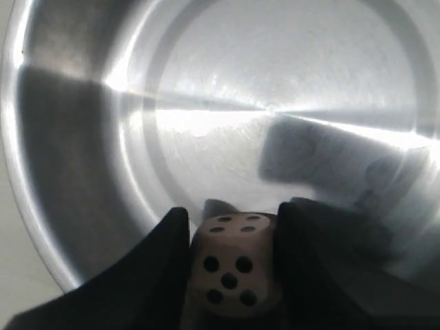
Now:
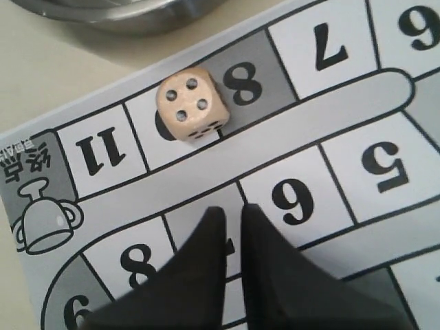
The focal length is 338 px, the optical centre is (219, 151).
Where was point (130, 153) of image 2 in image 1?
out of view
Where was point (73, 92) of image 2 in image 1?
out of view
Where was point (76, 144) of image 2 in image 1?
out of view
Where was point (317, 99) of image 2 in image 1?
out of view
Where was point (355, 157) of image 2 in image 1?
out of view
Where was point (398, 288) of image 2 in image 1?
out of view
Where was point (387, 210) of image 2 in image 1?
out of view
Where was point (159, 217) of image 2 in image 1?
out of view
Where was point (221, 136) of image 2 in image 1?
out of view
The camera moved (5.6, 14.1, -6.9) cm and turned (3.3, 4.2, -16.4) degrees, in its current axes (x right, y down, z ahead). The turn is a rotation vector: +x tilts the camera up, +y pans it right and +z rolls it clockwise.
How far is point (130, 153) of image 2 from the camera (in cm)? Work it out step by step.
Same point in image 1: out of view, so can't triangulate
Depth by eye ≈ 19.7 cm
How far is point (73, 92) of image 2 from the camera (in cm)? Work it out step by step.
Same point in image 1: out of view, so can't triangulate
Depth by eye ≈ 20.8 cm
